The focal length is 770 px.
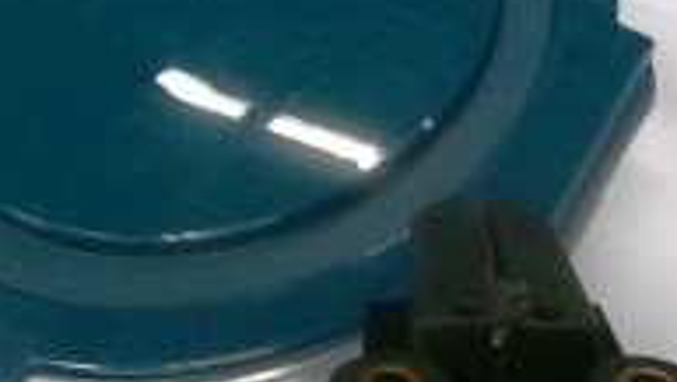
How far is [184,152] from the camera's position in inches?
4.49

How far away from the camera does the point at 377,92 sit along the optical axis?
0.371 feet

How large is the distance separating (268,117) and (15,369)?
0.048m

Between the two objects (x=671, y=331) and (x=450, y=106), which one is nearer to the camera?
(x=450, y=106)

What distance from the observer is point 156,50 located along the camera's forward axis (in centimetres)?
13.1

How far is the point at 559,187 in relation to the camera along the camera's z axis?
4.00 inches

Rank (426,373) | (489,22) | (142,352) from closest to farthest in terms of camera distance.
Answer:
1. (426,373)
2. (142,352)
3. (489,22)

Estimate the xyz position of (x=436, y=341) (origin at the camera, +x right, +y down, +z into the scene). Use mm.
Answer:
(10, 15, 75)

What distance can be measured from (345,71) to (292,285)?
3.7 centimetres

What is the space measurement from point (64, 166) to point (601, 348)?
8.2cm

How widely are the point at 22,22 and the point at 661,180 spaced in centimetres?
14.6

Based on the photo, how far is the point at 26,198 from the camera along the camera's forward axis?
115mm

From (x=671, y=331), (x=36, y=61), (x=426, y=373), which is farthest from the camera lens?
(x=671, y=331)

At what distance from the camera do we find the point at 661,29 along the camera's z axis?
20.9 cm

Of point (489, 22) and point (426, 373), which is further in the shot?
point (489, 22)

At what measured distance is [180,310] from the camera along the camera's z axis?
0.320 ft

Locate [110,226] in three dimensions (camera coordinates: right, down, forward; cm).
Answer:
(-3.1, 0.5, 10.8)

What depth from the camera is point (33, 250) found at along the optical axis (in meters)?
0.109

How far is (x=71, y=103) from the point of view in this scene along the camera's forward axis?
12.8 cm

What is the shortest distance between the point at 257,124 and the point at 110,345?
0.038 m

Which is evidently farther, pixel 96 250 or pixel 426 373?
pixel 96 250

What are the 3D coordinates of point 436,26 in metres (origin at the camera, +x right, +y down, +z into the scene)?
(0.015, -0.025, 0.118)

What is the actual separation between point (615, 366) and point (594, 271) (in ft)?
0.352
